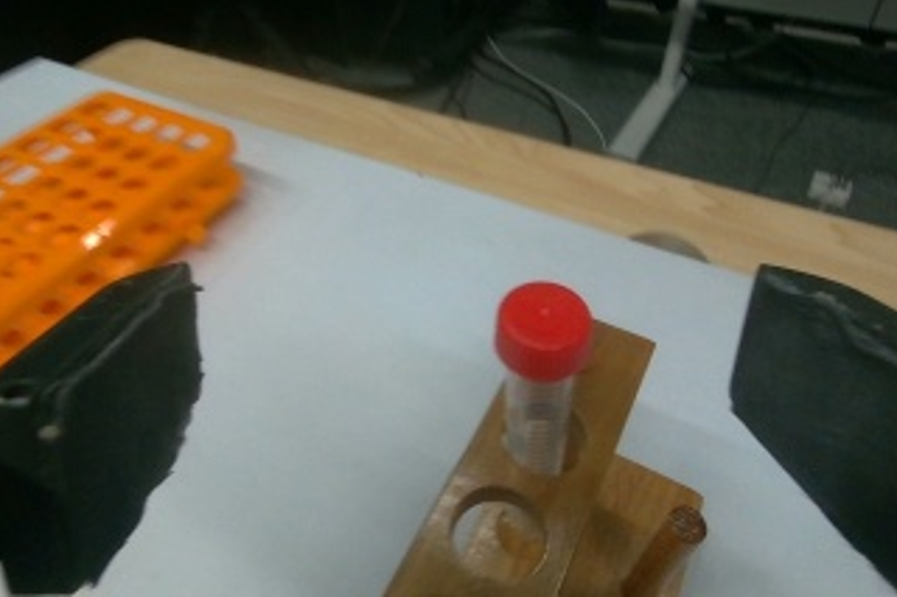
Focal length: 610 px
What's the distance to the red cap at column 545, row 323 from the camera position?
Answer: 13.1 centimeters.
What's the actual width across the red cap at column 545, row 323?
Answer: 1.9 centimeters.
